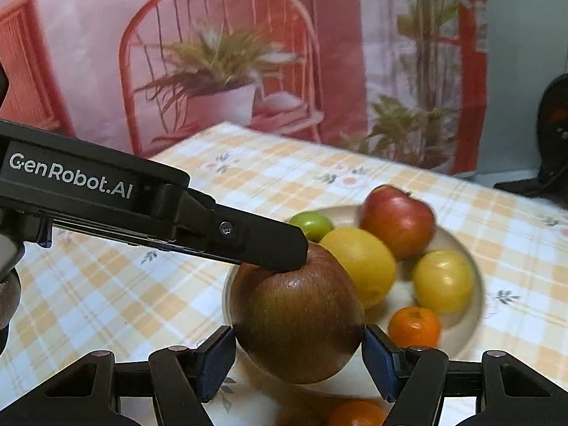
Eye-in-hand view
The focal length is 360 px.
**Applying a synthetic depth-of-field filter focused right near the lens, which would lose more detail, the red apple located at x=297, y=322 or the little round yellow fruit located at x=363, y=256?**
the little round yellow fruit

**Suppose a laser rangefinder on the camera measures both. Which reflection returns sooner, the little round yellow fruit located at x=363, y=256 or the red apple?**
the red apple

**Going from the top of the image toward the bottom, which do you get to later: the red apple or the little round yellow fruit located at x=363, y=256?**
the red apple

